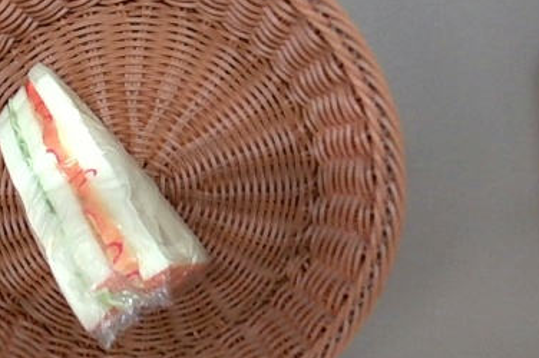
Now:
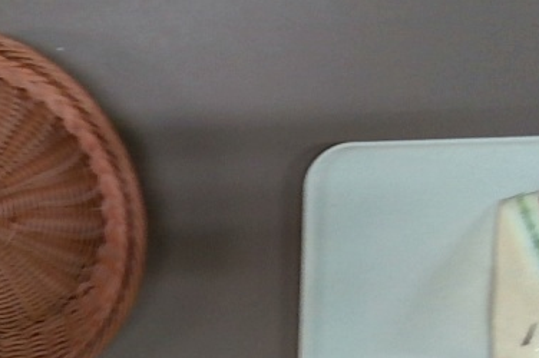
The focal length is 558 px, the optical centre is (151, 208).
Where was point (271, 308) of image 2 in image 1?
[536, 248]
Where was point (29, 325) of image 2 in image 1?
[227, 330]
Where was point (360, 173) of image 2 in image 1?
out of view
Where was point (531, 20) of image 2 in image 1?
out of view
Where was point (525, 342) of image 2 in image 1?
out of view
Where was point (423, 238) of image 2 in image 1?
out of view
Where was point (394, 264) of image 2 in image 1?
out of view
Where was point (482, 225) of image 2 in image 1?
out of view
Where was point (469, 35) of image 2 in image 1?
out of view
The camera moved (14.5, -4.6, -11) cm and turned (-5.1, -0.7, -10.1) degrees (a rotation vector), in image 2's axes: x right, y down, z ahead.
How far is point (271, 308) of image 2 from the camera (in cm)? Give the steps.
Match in image 1: (536, 248)
Lens distortion: small
Corrected for the turn = (536, 248) rotated by (5.1, 0.7, 10.1) degrees = (534, 266)
Shift in x = 534 - 271 = 263 px
Pixels from centre = 534 - 151 = 383 px
Depth = (focal length · move right - pixels from centre · move ahead) / shift = (558 · 14.5 - 383 · (-11)) / 263 = (8091 - (-4213)) / 263 = 12304 / 263 = 46.8 cm
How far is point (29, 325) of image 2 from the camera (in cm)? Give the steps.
Match in image 1: (227, 330)
Lens distortion: small
Corrected for the turn = (227, 330) rotated by (5.1, 0.7, 10.1) degrees = (215, 291)
Shift in x = 215 - 29 = 186 px
Pixels from centre = 215 - 151 = 64 px
Depth = (focal length · move right - pixels from centre · move ahead) / shift = (558 · 14.5 - 64 · (-11)) / 186 = (8091 - (-704)) / 186 = 8795 / 186 = 47.3 cm
